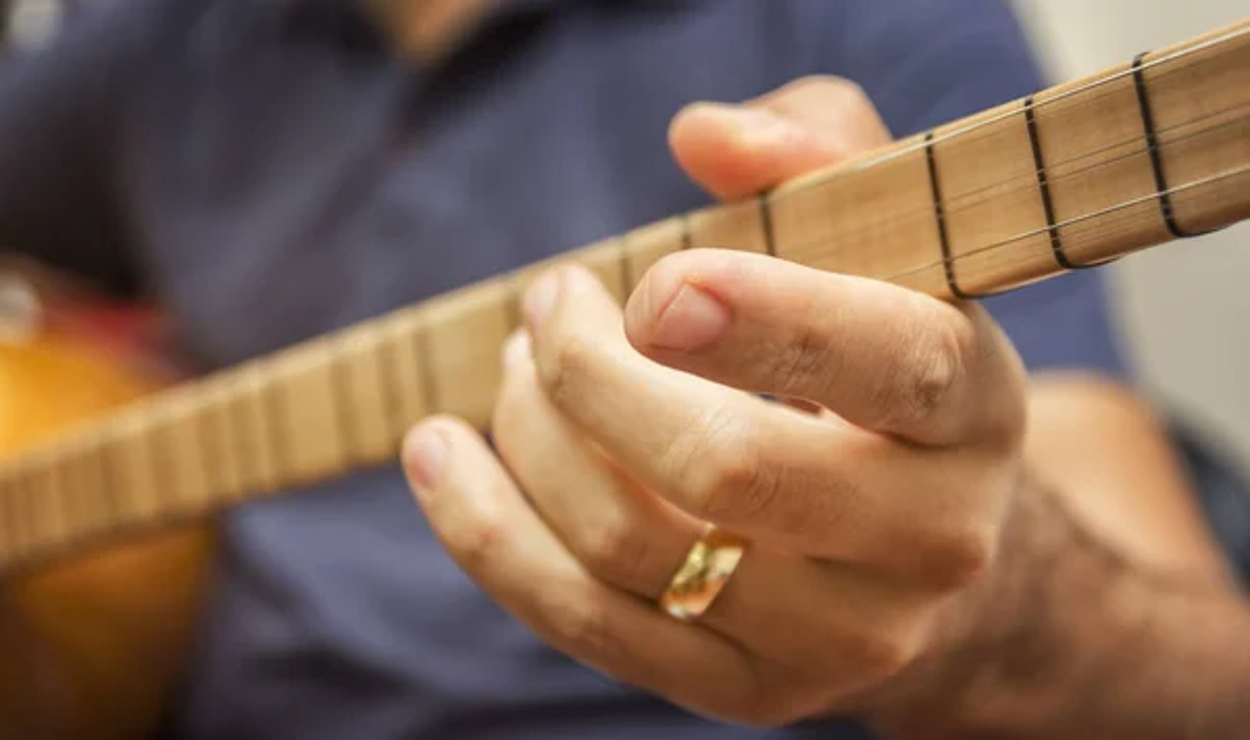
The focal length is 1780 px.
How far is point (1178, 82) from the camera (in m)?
0.28
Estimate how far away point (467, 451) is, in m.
0.36
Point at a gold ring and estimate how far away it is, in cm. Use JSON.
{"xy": [703, 574], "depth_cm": 34.3}
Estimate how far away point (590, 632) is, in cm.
35.8
